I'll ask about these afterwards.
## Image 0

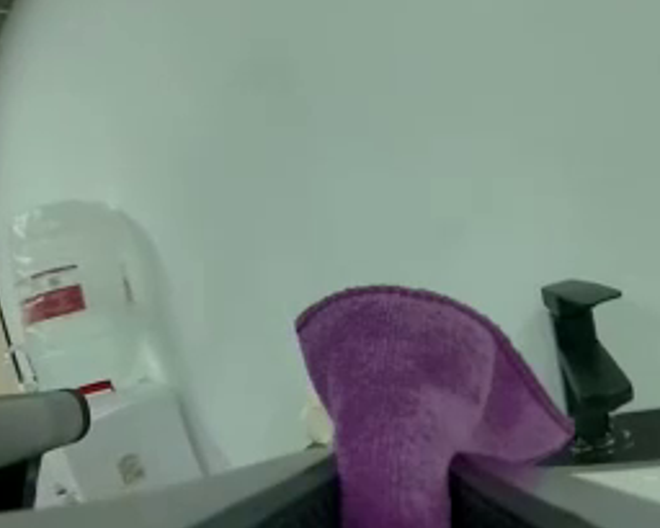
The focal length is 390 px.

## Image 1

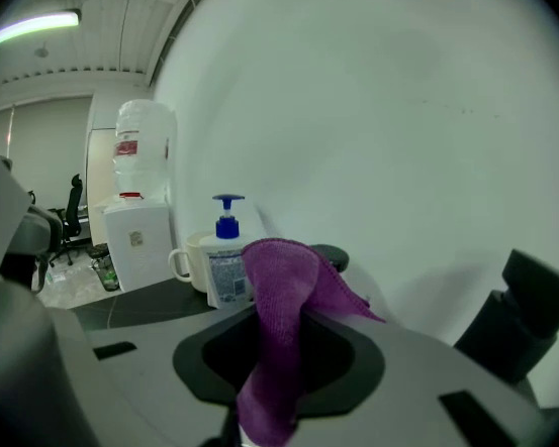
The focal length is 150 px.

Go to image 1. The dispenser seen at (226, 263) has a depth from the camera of 191 millimeters.
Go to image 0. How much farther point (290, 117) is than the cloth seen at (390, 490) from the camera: 516 millimeters.
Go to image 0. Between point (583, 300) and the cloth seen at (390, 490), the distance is 323 millimeters.
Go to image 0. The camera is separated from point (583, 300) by 316 millimeters.
